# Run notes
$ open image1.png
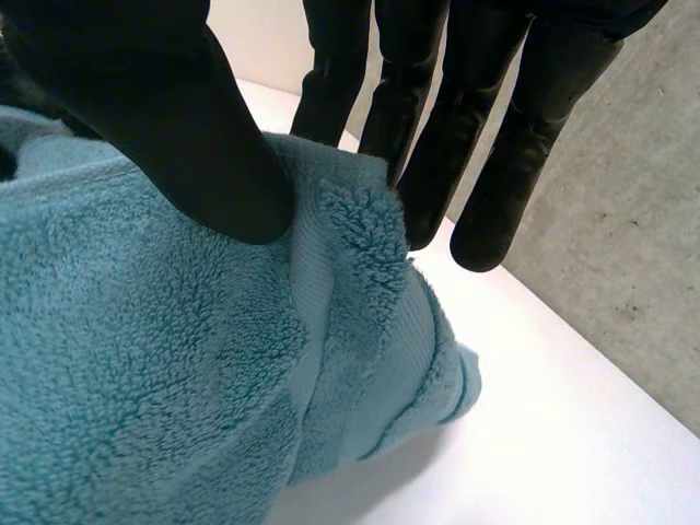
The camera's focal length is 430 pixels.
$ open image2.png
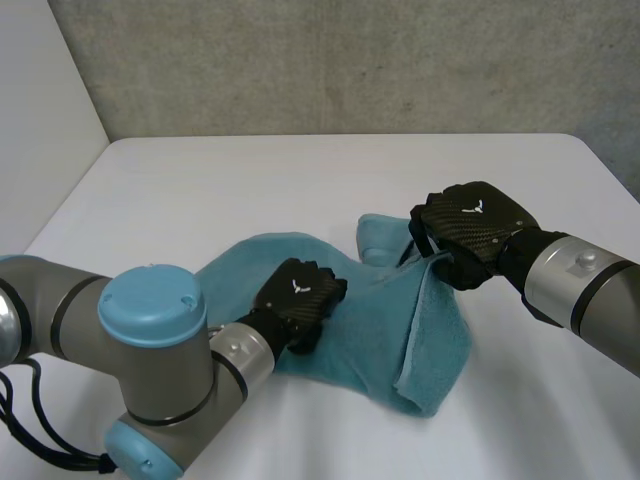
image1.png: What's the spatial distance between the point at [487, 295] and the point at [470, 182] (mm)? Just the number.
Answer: 228
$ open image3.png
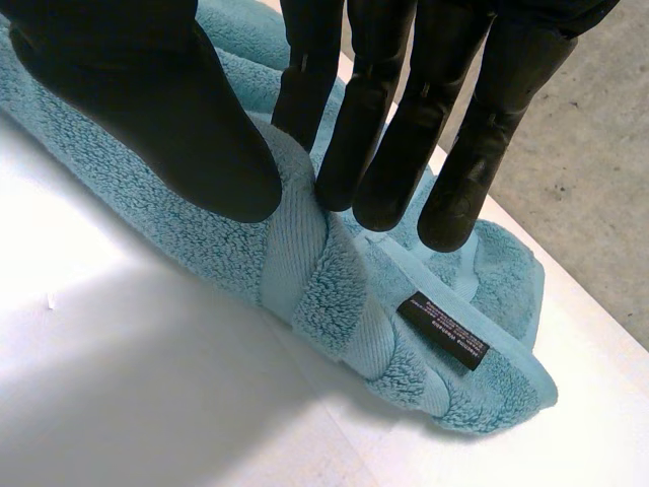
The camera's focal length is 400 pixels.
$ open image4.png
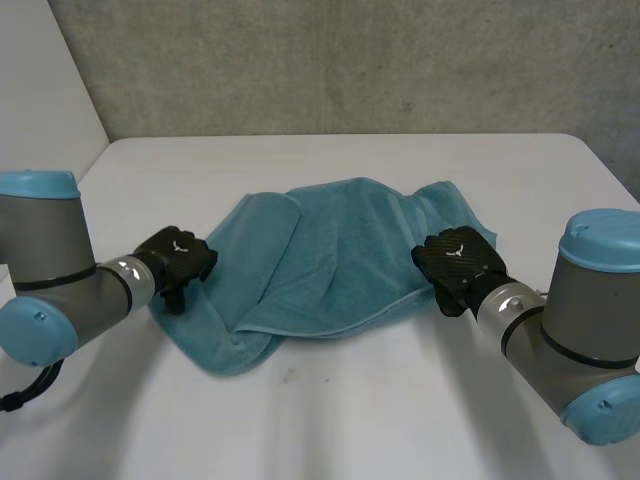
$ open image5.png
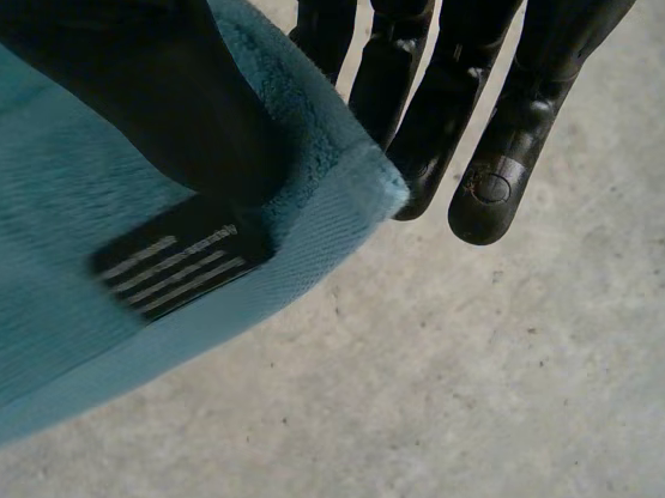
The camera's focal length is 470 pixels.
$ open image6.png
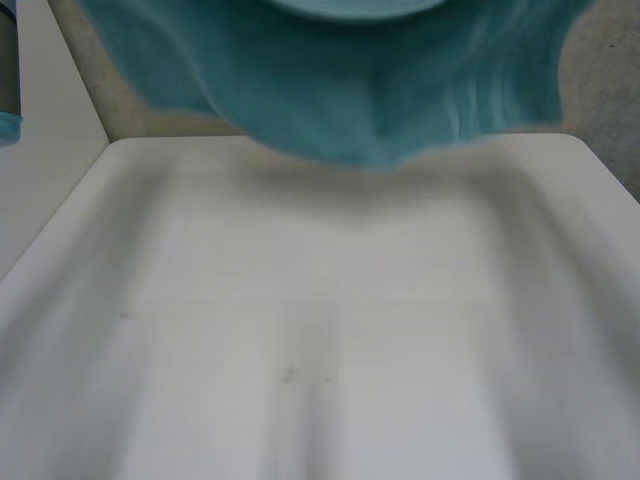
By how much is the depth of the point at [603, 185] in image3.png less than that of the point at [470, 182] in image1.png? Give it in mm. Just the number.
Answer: 201
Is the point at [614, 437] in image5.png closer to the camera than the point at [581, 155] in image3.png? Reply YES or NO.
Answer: NO
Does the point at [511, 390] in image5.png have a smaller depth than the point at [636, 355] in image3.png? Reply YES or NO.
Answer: NO
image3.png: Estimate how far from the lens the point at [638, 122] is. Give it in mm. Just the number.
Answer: 511
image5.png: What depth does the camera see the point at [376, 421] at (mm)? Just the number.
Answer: 604
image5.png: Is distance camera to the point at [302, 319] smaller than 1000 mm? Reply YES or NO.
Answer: YES
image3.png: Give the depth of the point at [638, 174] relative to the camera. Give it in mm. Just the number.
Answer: 519
